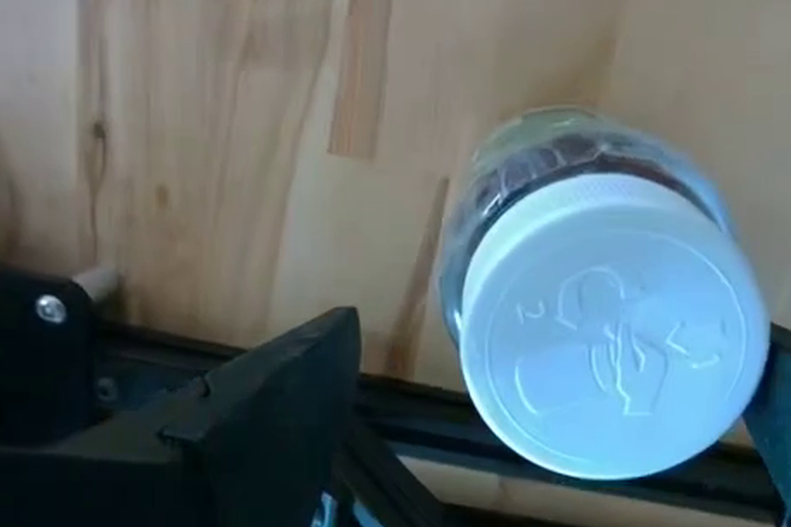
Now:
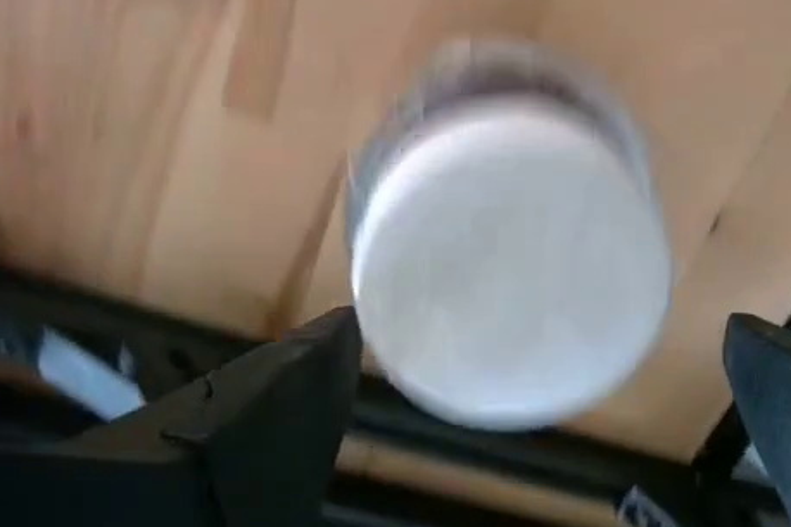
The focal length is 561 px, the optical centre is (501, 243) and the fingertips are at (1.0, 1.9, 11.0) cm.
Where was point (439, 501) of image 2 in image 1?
out of view
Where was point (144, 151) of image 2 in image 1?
[262, 204]
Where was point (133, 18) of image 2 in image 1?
[247, 83]
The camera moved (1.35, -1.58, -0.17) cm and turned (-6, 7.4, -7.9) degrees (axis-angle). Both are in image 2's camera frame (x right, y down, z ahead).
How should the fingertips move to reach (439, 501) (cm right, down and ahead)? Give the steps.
In image 1: out of view, so can't triangulate
Estimated depth ≈ 24.4 cm
Right of the camera = (x - centre x) * depth / focal length = (439 - 501) * 24.4 / 561 = -2.7 cm
Down from the camera = (y - centre y) * depth / focal length = (501 - 243) * 24.4 / 561 = 11.2 cm
From the fingertips = (right, down, depth) - fingertips = (-2.7, 11.2, 24.4) - (1.0, 1.9, 11.0) = (-3.7, 9.3, 13.4) cm
Between the fingers? no
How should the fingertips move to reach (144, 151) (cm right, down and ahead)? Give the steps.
In image 1: (262, 204)
Lens distortion: small
Without the rotation = (262, 204) rotated by (6, -7.4, 7.9) degrees = (179, 99)
Shift in y = 99 - 151 = -52 px
Pixels from centre = 99 - 243 = -144 px
Depth = (focal length * move down - pixels from centre * move ahead) / shift = (561 * (-1.58) - (-144) * (-0.17)) / (-52) = (-886.38 - 24.48) / (-52) = -910.86 / (-52) = 17.5 cm
Right of the camera ≈ -11.3 cm
Down from the camera ≈ -2.9 cm
From the fingertips = (right, down, depth) - fingertips = (-11.3, -2.9, 17.5) - (1.0, 1.9, 11.0) = (-12.3, -4.8, 6.5) cm
Between the fingers? no
